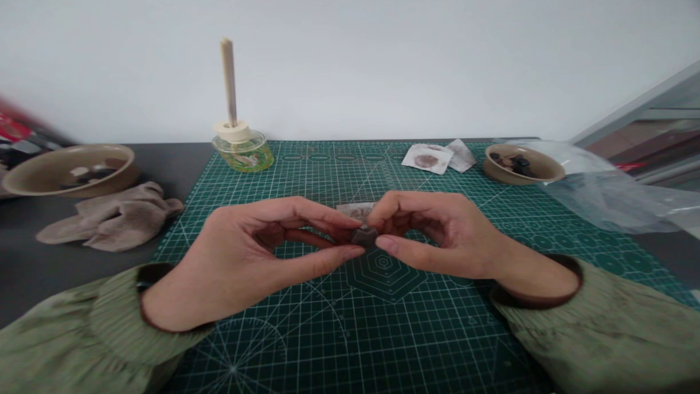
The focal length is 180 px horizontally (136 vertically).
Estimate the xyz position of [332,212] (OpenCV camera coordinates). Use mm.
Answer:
(-12, 14, 125)

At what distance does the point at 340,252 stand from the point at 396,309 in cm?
12.0

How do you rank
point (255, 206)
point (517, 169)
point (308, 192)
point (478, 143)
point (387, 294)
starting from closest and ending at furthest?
point (255, 206), point (387, 294), point (308, 192), point (517, 169), point (478, 143)

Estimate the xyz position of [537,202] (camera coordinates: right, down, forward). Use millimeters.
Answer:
(289, 12, 284)

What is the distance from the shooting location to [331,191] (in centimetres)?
26.8

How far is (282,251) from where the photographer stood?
17.2 centimetres

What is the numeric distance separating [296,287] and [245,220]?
0.396 feet

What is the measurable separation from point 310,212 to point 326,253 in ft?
0.125

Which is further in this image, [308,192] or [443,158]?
[443,158]

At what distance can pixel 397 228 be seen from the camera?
16.9 cm

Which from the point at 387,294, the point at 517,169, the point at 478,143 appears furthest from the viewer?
the point at 478,143

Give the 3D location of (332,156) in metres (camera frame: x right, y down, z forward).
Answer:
(-0.032, -0.097, 0.324)

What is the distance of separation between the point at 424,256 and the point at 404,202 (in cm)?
5.1

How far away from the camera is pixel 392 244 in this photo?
4.74 inches

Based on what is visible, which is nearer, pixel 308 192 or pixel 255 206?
pixel 255 206

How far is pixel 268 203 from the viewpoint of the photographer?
11.9 cm

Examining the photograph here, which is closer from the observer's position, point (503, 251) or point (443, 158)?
point (503, 251)

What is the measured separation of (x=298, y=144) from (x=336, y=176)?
0.420 ft

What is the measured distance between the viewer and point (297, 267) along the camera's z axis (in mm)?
107

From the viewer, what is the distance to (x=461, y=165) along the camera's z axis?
1.056 feet

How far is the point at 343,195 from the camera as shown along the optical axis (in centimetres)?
26.4

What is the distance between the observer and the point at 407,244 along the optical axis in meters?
0.117
